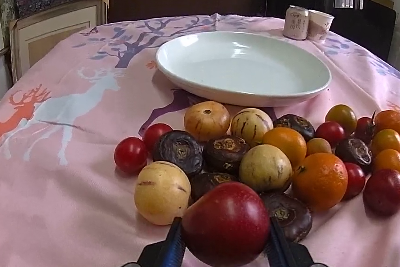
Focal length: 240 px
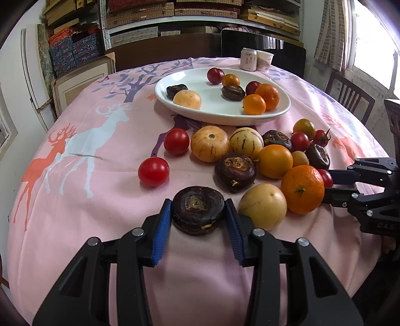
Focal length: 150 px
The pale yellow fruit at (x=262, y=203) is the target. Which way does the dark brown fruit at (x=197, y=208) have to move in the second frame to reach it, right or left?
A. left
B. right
B
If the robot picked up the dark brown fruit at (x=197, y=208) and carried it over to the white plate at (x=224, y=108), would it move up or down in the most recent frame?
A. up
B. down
A
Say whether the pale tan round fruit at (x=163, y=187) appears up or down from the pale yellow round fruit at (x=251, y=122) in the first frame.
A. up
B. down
B
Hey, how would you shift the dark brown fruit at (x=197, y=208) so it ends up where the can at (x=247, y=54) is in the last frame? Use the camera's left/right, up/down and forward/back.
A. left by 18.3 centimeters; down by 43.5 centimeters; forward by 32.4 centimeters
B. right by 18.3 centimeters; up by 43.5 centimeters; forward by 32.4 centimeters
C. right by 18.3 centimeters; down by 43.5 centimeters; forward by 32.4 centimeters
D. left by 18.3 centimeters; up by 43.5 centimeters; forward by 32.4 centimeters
B
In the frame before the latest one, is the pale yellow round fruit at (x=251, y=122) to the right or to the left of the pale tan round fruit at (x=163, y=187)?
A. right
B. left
A
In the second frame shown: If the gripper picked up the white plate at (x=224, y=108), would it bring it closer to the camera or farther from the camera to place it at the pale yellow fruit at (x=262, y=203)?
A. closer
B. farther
A
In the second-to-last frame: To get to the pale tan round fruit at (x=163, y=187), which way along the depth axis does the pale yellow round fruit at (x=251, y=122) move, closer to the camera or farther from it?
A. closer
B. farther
A
